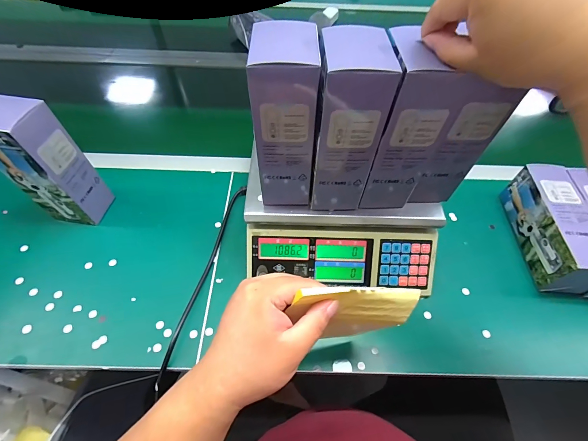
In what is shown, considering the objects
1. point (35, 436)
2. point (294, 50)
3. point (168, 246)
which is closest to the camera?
point (294, 50)

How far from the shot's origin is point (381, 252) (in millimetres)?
424

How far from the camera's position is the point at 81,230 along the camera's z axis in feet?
1.583

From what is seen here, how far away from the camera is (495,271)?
484mm

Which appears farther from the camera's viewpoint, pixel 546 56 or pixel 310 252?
pixel 310 252

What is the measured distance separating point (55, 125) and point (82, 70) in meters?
1.010

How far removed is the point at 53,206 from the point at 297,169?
0.399m

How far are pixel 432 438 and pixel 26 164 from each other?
2.282 ft

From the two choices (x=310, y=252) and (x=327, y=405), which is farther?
(x=327, y=405)

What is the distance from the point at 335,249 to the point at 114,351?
33.3cm

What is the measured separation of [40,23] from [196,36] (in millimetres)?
543

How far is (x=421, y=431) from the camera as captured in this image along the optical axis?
17.84 inches

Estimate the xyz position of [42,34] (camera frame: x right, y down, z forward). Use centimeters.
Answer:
(-94.4, -69.9, 110.4)

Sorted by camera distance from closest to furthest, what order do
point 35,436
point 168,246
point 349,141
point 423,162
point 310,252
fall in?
1. point 349,141
2. point 423,162
3. point 310,252
4. point 168,246
5. point 35,436

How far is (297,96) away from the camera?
277 mm

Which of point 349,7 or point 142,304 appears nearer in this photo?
point 142,304

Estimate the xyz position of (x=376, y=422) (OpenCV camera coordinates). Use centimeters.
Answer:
(10.6, 26.0, 37.7)

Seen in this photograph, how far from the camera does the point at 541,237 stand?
0.448 metres

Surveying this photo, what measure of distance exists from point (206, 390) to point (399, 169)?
299 mm

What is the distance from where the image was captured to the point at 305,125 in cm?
30.1

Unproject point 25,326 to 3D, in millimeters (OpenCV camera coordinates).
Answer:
(-363, 143, 397)

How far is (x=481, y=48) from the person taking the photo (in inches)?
8.49

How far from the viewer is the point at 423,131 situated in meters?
0.303
